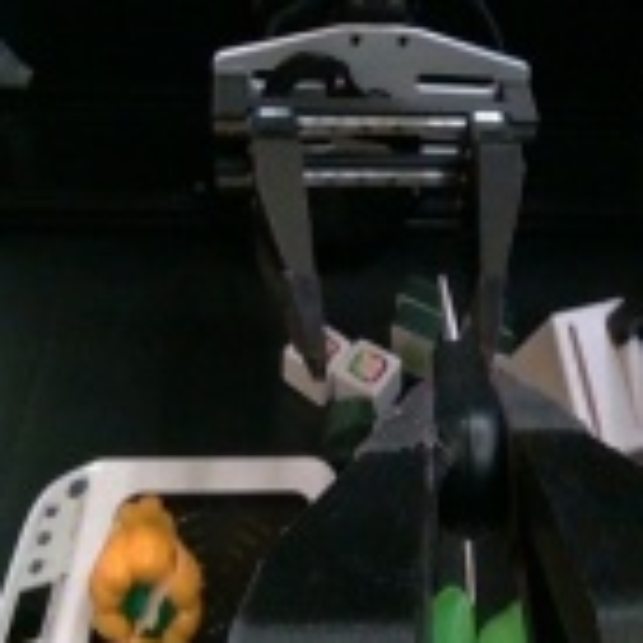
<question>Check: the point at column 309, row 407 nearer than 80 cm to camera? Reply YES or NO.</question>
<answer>YES</answer>
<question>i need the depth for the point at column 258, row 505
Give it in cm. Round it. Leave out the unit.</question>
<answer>44</answer>
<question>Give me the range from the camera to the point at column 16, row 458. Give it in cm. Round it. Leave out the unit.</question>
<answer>49</answer>
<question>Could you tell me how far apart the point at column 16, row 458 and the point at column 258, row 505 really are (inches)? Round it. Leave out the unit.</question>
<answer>6</answer>
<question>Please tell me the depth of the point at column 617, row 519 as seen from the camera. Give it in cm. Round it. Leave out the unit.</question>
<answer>9</answer>
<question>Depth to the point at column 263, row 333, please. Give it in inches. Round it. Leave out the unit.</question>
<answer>23</answer>
